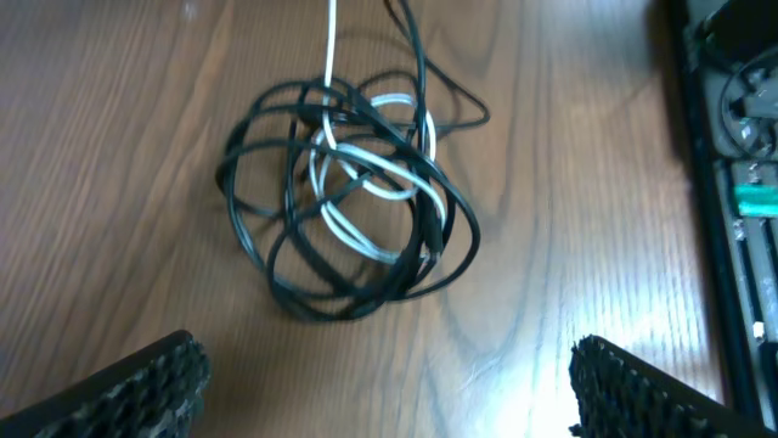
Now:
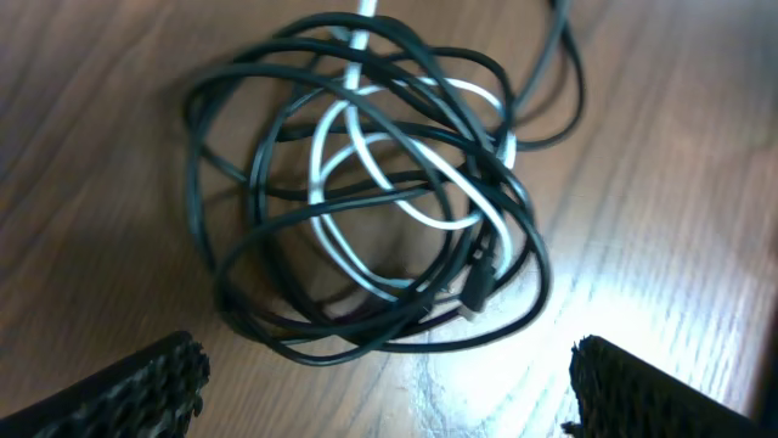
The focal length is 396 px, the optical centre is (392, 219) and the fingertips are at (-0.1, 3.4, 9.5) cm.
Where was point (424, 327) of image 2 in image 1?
[421, 278]
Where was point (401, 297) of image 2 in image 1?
[397, 259]
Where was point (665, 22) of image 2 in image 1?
[535, 40]
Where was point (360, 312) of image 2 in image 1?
[375, 278]
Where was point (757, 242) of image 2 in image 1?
[656, 158]
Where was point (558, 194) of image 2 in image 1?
[503, 165]
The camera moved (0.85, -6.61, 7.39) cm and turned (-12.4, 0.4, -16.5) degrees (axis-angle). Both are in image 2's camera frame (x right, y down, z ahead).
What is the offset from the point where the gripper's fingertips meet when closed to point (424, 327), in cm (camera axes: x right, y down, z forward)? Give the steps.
In image 1: (421, 278)
Lens distortion: small
Corrected for the turn = (421, 278) rotated by (12.4, -0.4, 16.5) degrees = (412, 198)
Parallax in y = 198 − 327 = -129 px
Pixels from centre = 198 − 219 = -21 px
Depth = (focal length × move down − pixels from centre × move ahead) ÷ parallax = (396 × (-6.61) − (-21) × 7.39) ÷ (-129) = (-2617.56 − (-155.19)) ÷ (-129) = -2462.37 ÷ (-129) = 19.1 cm
Right of the camera = (x − centre x) × depth ÷ focal length = (424 − 392) × 19.1 ÷ 396 = 1.5 cm
Down from the camera = (y − centre y) × depth ÷ focal length = (327 − 219) × 19.1 ÷ 396 = 5.2 cm
From the fingertips = (right, down, depth) − fingertips = (1.5, 5.2, 19.1) − (-0.1, 3.4, 9.5) = (1.6, 1.8, 9.6) cm
Between the fingers? no
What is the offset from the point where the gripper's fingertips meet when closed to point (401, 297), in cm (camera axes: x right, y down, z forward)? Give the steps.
In image 1: (397, 259)
Lens distortion: small
Corrected for the turn = (397, 259) rotated by (12.4, -0.4, 16.5) degrees = (395, 174)
Parallax in y = 174 − 297 = -123 px
Pixels from centre = 174 − 219 = -45 px
Depth = (focal length × move down − pixels from centre × move ahead) ÷ parallax = (396 × (-6.61) − (-45) × 7.39) ÷ (-123) = (-2617.56 − (-332.55)) ÷ (-123) = -2285.01 ÷ (-123) = 18.6 cm
Right of the camera = (x − centre x) × depth ÷ focal length = (401 − 392) × 18.6 ÷ 396 = 0.4 cm
Down from the camera = (y − centre y) × depth ÷ focal length = (297 − 219) × 18.6 ÷ 396 = 3.7 cm
From the fingertips = (right, down, depth) − fingertips = (0.4, 3.7, 18.6) − (-0.1, 3.4, 9.5) = (0.5, 0.3, 9.1) cm
Between the fingers? no
